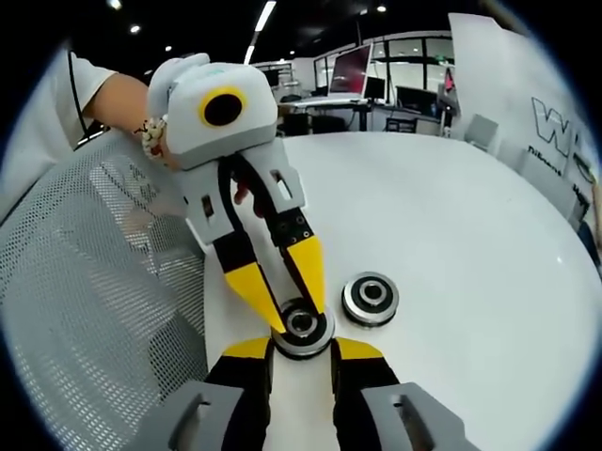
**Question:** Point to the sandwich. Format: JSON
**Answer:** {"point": null}

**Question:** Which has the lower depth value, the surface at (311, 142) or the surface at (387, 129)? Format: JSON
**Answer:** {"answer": "surface at (311, 142)"}

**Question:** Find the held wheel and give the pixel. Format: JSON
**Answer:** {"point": [303, 326]}

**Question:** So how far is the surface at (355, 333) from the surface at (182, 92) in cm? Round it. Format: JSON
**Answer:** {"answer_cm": 19}

